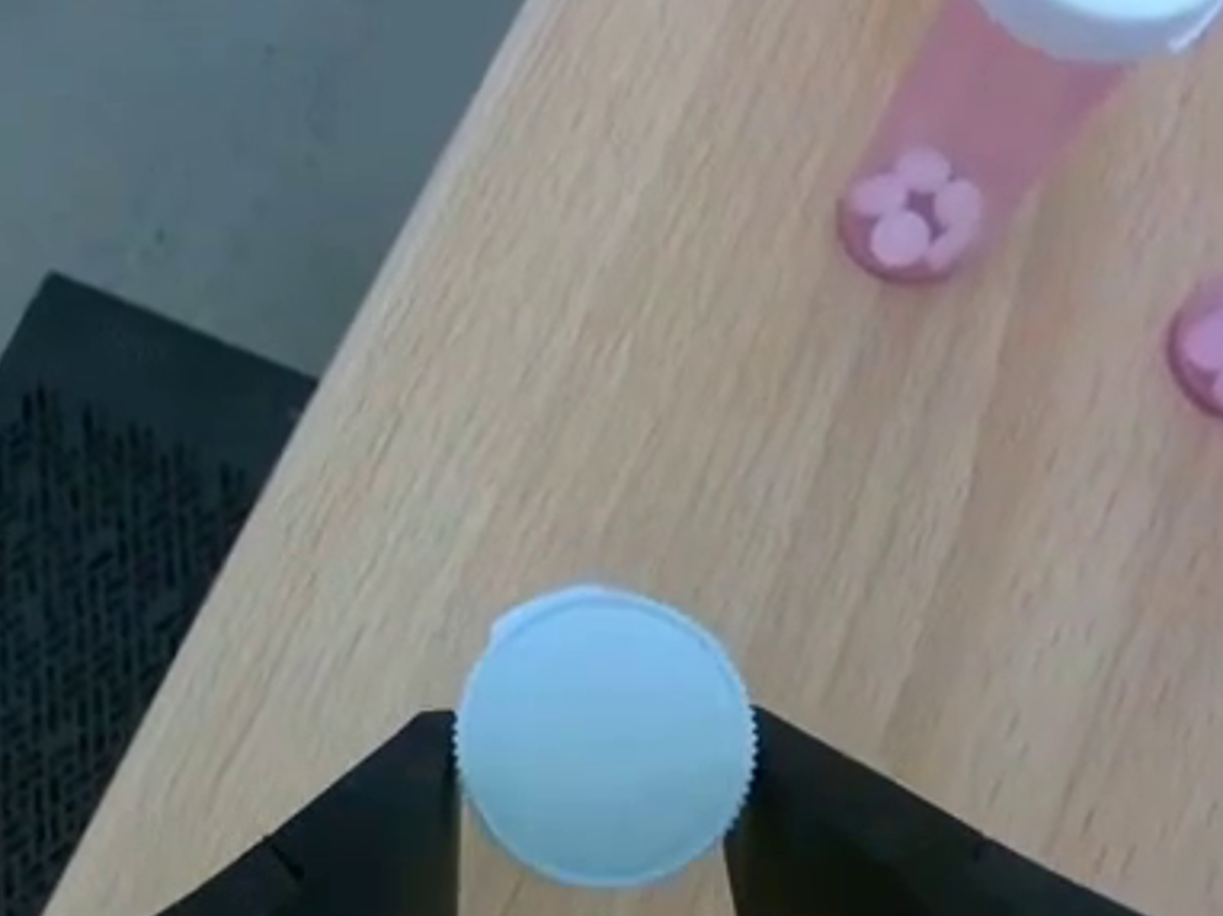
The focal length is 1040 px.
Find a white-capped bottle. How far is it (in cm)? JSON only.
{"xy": [603, 735], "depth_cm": 9.0}
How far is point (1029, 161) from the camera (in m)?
0.132
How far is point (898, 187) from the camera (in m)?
0.145
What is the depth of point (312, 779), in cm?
14.7
